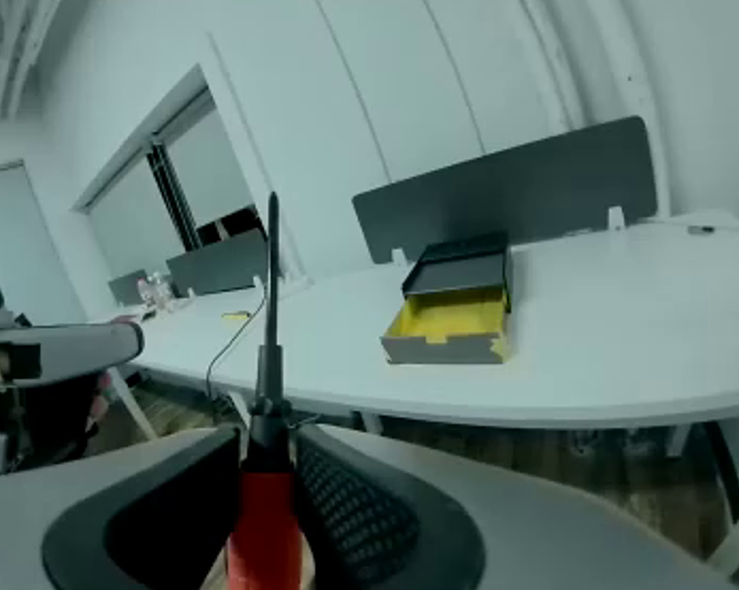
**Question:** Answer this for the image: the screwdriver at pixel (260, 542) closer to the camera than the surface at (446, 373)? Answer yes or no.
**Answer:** yes

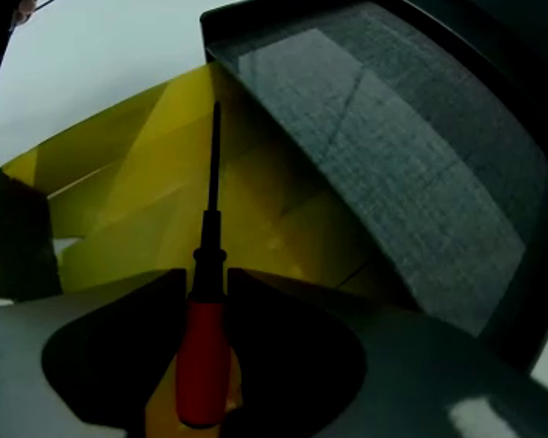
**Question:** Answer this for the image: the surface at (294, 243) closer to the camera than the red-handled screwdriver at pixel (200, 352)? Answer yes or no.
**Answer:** no

